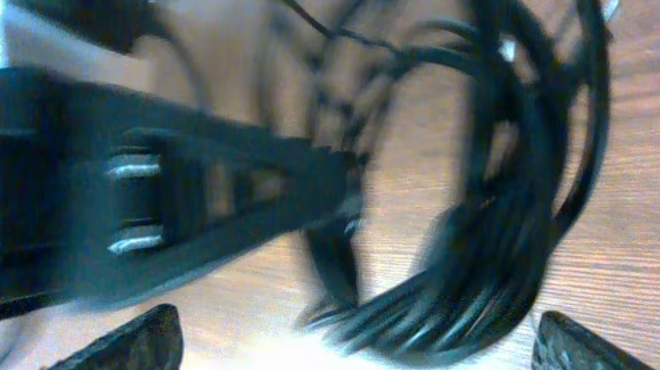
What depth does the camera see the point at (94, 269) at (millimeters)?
The distance between the lens and the point at (94, 269) is 125 millimeters.

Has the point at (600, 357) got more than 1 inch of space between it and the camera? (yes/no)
Yes.

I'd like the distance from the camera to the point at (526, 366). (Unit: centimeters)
Along the camera's viewing axis, the point at (526, 366) is 22.7 centimeters out.

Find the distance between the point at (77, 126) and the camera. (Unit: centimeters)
Seen from the camera, the point at (77, 126) lies at a depth of 12.7 centimeters.

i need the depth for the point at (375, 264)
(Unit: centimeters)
The depth of the point at (375, 264) is 32.9 centimeters.

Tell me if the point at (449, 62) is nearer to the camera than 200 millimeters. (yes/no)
No.

